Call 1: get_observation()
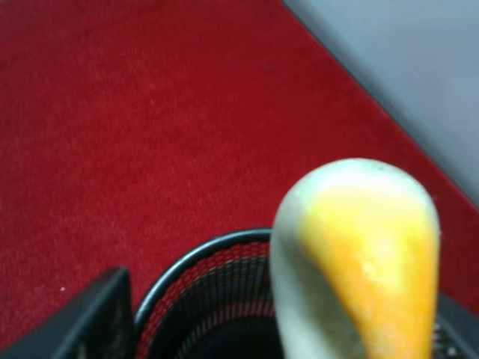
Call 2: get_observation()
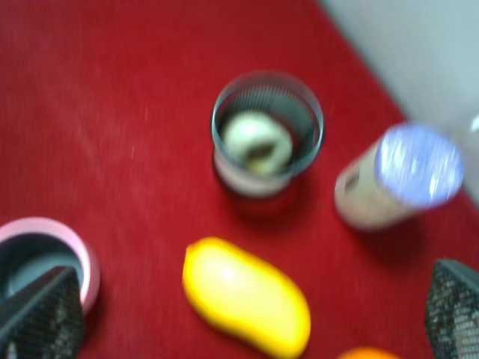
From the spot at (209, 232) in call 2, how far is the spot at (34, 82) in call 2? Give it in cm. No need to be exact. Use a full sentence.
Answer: Going straight from the spot at (209, 232) in call 2 to the spot at (34, 82) in call 2 covers 22 cm.
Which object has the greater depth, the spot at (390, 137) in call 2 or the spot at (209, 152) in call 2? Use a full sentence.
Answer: Comparing the spot at (209, 152) in call 2 and the spot at (390, 137) in call 2, the more distant object is the spot at (209, 152) in call 2.
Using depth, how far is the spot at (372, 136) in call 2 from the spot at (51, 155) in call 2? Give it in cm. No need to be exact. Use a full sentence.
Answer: The distance of the spot at (372, 136) in call 2 from the spot at (51, 155) in call 2 is about 31 cm.
